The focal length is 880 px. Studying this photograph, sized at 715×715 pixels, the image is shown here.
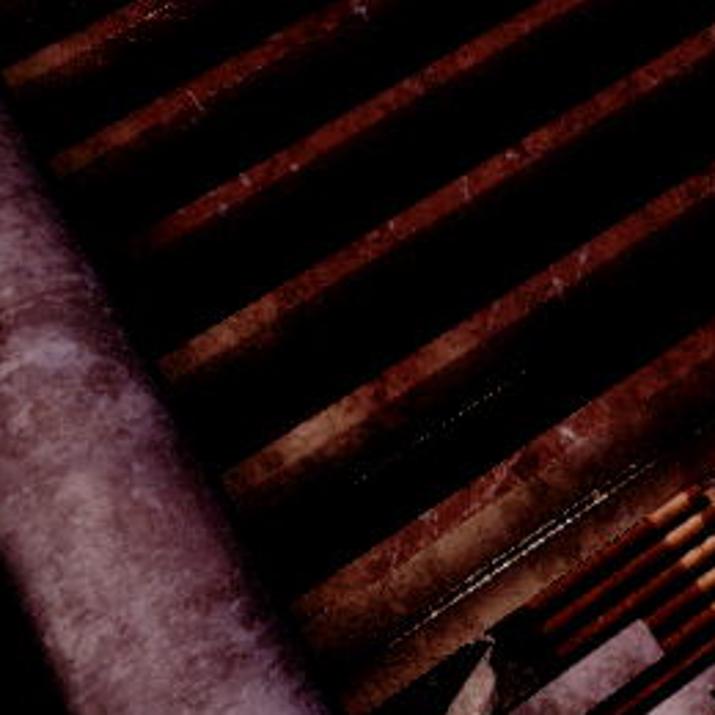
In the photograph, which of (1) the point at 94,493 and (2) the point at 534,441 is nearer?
(1) the point at 94,493

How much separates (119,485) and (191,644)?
0.47 meters

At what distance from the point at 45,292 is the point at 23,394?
1.09 feet

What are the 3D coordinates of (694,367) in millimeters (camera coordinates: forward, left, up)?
(3156, -1234, -25)

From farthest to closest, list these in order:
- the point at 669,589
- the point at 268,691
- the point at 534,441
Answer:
1. the point at 669,589
2. the point at 534,441
3. the point at 268,691

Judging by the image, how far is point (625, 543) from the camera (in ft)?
60.3

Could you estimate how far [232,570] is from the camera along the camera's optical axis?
2620mm

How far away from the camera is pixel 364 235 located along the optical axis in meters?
3.40

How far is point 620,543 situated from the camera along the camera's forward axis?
18353mm

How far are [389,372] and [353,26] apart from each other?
1.53m

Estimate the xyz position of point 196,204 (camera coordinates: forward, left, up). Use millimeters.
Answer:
(3509, 631, 623)

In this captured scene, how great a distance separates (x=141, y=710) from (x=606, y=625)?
56.6 ft

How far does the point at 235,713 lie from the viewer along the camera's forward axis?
242cm

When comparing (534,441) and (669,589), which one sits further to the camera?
(669,589)

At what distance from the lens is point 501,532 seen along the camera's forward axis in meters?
3.19

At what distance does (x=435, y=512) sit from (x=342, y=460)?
15.6 inches

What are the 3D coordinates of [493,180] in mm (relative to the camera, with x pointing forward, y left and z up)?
(3398, -548, 712)

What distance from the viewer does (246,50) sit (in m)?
3.65

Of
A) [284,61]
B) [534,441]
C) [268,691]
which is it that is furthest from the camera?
[284,61]

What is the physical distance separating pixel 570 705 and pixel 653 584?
5.44 metres

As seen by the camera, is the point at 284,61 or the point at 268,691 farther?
the point at 284,61

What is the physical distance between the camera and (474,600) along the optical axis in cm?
329

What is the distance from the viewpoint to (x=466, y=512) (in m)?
3.14
